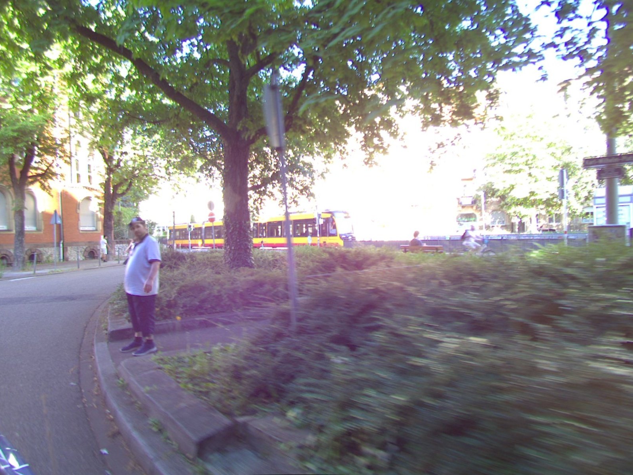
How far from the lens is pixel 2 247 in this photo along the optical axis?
22030 mm

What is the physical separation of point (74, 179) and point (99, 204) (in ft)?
8.64

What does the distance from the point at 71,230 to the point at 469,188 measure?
46.1m

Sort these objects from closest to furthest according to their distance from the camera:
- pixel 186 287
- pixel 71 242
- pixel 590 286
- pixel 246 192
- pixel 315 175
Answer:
pixel 590 286, pixel 186 287, pixel 246 192, pixel 315 175, pixel 71 242

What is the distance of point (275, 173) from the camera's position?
1955 cm

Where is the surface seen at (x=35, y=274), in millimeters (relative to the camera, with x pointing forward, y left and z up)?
(18041, 13228, -1681)

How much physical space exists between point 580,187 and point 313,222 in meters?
22.4

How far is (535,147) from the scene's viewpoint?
3529 cm

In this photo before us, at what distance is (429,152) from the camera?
932cm

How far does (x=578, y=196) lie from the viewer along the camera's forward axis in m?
35.8

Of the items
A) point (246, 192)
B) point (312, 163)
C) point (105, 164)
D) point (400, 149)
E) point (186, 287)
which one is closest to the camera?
point (186, 287)

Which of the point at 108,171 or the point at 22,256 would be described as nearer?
the point at 22,256

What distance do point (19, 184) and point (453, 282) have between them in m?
23.0

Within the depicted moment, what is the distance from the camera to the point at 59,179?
21451mm

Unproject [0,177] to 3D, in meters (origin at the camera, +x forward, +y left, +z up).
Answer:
(19.01, 15.68, 2.88)

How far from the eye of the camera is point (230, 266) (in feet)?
30.8

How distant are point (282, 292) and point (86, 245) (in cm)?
2667

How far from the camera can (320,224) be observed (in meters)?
32.0

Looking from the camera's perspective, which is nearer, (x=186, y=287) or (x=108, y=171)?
(x=186, y=287)

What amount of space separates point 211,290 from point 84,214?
26633 mm

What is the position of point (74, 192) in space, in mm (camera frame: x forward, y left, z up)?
(27140, 17058, 3050)

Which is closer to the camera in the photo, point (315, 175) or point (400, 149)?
point (400, 149)

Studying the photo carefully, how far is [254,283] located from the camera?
6.97 m
